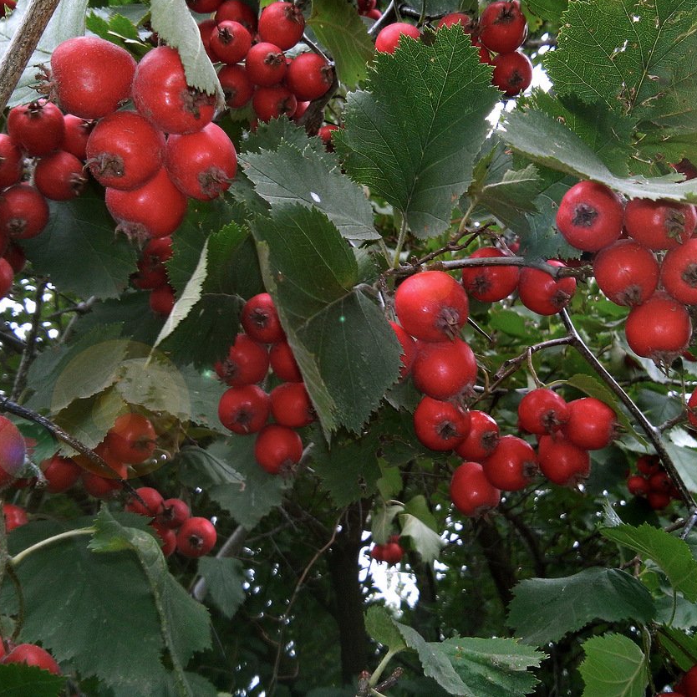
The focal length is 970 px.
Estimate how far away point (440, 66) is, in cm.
21.2
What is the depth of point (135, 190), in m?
0.220
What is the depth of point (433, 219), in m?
0.227
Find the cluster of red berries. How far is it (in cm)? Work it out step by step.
Pixel: (253, 394)
Endpoints: (251, 297), (279, 472)
Span in pixels = √((279 - 251)² + (472 - 297)²) = 177 px
Real span ≈ 5.0 cm
Depth = focal length × real span / span in pixels = 970 × 5.0 / 177 = 27.4 cm
